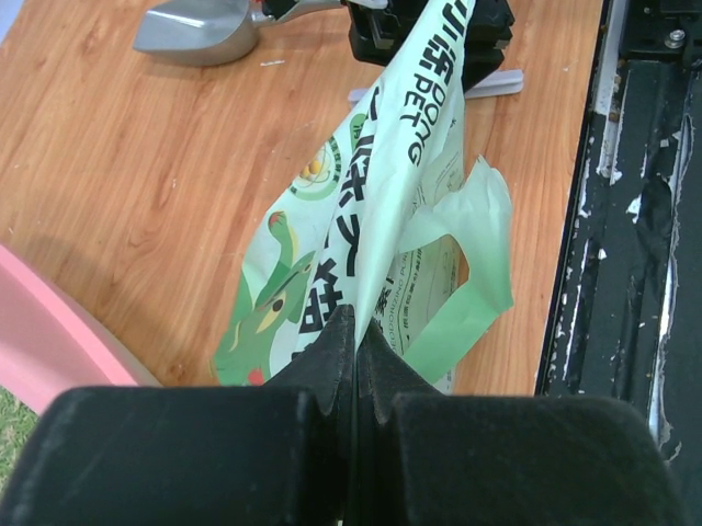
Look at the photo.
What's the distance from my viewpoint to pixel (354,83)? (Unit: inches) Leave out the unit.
15.7
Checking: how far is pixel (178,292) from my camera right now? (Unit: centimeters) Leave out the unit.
38.0
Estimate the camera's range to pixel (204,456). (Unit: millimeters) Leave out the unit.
31
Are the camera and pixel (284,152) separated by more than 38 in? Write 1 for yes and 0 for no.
0
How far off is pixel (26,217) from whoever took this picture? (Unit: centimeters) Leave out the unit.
45.2
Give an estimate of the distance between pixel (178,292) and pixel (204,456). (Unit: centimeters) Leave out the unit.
37.9
